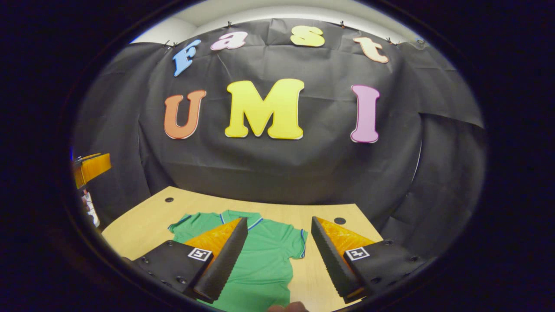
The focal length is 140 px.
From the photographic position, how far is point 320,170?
592 millimetres

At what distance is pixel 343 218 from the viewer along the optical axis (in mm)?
513

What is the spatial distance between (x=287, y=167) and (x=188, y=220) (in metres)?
0.504

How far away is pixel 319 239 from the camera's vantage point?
0.106 m

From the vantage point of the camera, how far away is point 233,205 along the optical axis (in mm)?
614

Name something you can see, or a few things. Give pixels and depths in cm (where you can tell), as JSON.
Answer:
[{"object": "shirt", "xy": [264, 260], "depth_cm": 30.3}, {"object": "black cloth wall", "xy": [303, 173], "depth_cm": 60.4}, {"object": "bench", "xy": [138, 223]}]

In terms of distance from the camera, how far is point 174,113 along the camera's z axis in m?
0.579

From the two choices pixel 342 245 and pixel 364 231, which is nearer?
pixel 342 245

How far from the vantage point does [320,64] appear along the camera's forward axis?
19.58 inches

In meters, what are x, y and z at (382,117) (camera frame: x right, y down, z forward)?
(0.498, -0.230, 0.494)

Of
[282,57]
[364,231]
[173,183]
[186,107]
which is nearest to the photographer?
[364,231]

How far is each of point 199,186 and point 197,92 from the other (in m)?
0.583

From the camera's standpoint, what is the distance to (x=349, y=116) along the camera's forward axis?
0.521 m

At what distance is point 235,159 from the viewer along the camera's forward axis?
61.6 cm

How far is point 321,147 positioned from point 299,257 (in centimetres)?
48.0

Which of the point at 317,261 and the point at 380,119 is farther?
the point at 380,119

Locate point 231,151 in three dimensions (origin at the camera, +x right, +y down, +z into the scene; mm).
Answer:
(-214, -45, 608)

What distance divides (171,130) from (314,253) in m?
0.936
